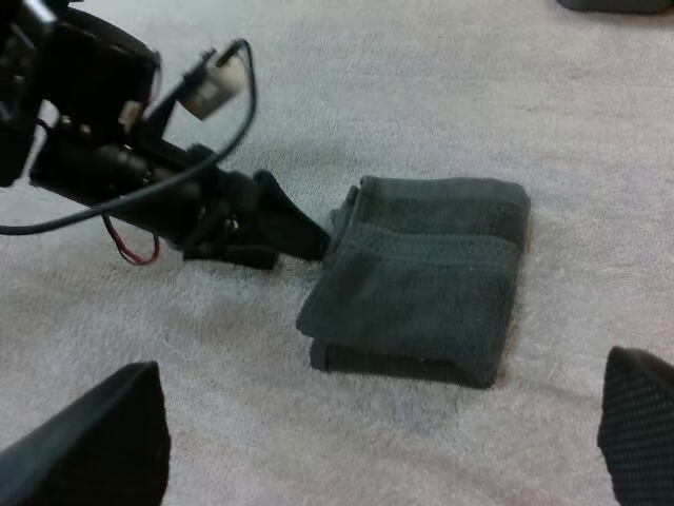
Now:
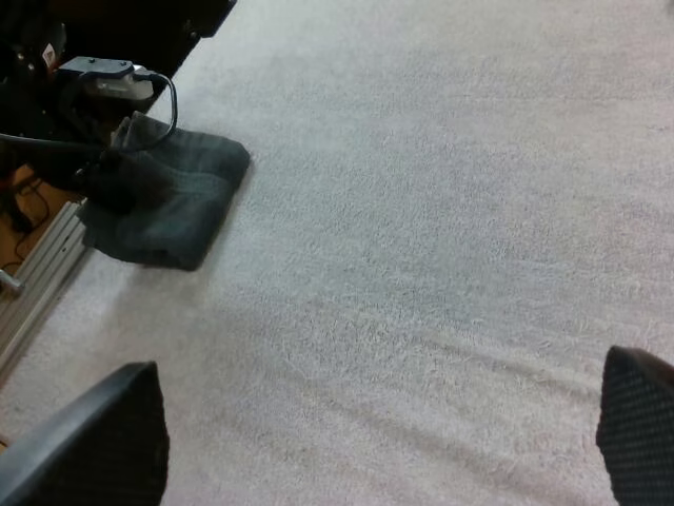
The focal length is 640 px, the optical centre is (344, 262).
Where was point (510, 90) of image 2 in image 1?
[390, 67]
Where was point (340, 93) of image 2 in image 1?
hidden
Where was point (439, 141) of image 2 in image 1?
[322, 117]
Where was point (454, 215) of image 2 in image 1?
[336, 191]
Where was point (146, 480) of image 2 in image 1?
on the gripper
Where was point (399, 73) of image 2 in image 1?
[281, 46]
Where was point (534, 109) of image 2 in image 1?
[413, 87]
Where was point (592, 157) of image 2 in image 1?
[467, 135]
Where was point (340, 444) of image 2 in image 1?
[221, 425]
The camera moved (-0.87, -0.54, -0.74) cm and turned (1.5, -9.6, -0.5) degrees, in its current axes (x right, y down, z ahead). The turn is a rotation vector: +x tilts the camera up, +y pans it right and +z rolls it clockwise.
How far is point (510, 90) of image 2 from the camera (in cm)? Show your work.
Match in image 1: (390, 67)
Lens distortion: small
With the camera's turn undone = (390, 67) rotated by (-1.5, 9.6, 0.5) degrees = (501, 81)
Shift in x = 501 - 510 = -9 px, too small to triangulate
Depth ≈ 59.3 cm
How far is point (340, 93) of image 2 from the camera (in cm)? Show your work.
Match in image 1: hidden, so can't triangulate
Depth ≈ 69.9 cm
